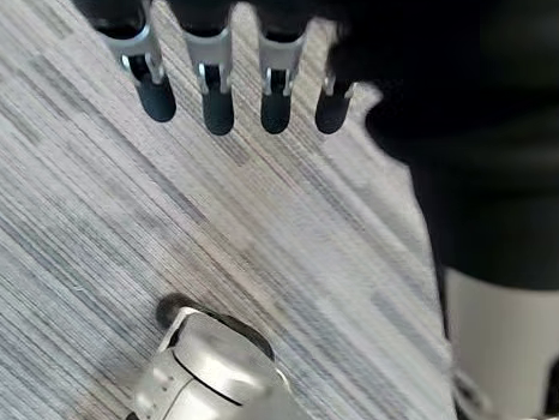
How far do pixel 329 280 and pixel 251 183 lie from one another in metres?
0.201

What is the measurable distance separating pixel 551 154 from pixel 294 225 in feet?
1.793

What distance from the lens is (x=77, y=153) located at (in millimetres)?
553

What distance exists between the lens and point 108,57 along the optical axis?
22.77 inches

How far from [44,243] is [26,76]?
24.8 centimetres

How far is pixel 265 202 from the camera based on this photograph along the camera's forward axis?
1.973 feet

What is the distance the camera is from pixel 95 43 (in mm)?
575

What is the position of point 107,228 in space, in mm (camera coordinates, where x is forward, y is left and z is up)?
(549, 258, -28)

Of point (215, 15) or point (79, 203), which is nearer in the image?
point (215, 15)

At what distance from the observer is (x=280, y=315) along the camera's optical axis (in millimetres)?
582

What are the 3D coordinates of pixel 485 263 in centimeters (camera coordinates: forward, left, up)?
(7.6, -4.0, -1.1)

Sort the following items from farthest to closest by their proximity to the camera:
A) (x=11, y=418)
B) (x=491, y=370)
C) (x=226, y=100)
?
(x=11, y=418) > (x=226, y=100) > (x=491, y=370)

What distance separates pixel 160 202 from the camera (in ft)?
1.867

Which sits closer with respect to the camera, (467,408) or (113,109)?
(467,408)

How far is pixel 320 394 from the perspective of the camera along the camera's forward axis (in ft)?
1.913

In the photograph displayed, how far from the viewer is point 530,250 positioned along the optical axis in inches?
2.79

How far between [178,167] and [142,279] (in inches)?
7.07

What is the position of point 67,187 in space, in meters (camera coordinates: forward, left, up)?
(0.544, 0.314, 0.032)

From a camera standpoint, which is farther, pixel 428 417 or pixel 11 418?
pixel 428 417

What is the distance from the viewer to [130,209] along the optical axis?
1.832 feet

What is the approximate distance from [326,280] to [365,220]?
119 mm

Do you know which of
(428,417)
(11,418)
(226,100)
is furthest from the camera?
(428,417)

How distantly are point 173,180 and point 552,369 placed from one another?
0.547m
